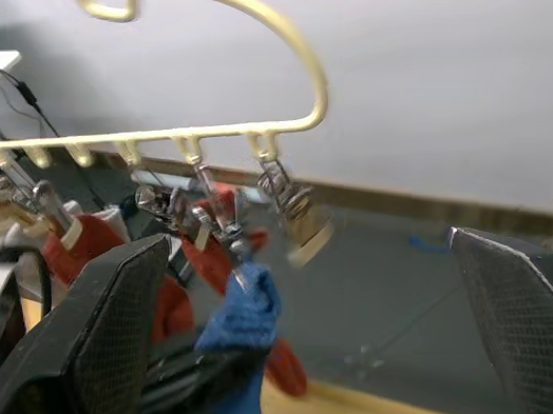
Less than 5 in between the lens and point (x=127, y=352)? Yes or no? Yes.
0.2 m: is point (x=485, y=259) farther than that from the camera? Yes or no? No.
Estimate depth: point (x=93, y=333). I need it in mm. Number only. 65
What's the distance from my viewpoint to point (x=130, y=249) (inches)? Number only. 3.6
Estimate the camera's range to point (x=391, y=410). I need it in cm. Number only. 32.7
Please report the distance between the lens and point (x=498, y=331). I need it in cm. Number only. 8.5
